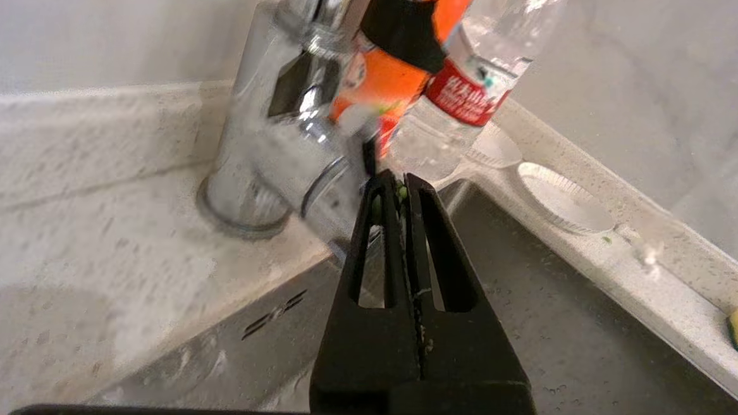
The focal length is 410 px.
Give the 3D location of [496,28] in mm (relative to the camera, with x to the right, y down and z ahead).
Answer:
(92, -130, 293)

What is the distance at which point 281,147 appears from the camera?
191 mm

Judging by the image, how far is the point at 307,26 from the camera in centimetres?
17.5

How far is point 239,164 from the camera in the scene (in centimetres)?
20.6

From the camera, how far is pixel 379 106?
26.4 centimetres

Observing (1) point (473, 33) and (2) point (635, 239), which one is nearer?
(1) point (473, 33)

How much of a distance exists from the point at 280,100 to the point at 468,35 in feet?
0.560

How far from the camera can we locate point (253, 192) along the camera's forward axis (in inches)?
8.33

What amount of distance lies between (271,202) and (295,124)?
0.049m

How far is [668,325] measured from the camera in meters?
0.376

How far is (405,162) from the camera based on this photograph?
1.141 ft

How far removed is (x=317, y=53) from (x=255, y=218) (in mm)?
95

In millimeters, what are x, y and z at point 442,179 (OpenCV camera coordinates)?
(68, -26, 381)

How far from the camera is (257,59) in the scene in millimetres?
180

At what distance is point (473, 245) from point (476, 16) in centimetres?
24.8

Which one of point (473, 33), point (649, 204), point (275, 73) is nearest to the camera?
point (275, 73)

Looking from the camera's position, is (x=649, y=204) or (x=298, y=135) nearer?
(x=298, y=135)
